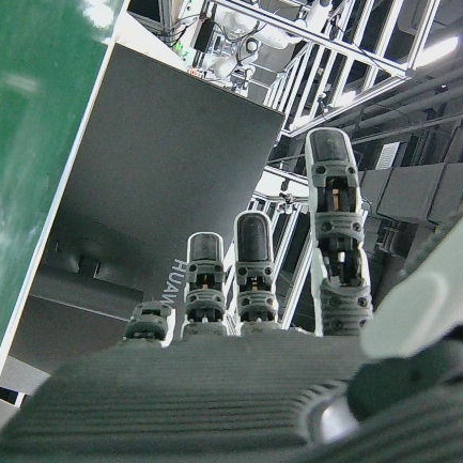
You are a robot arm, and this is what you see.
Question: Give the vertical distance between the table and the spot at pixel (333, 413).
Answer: 0.093 m.

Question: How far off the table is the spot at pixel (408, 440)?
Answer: 0.101 m.

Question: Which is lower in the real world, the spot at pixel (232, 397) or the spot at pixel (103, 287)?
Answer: The spot at pixel (103, 287).

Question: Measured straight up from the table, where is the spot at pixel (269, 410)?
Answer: 0.082 m.

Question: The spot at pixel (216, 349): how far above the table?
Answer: 0.073 m.

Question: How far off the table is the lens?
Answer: 0.054 m.

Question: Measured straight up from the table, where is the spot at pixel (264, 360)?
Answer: 0.083 m.

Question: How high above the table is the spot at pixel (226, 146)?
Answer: 0.077 m.

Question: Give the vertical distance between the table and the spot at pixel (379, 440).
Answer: 0.097 m.

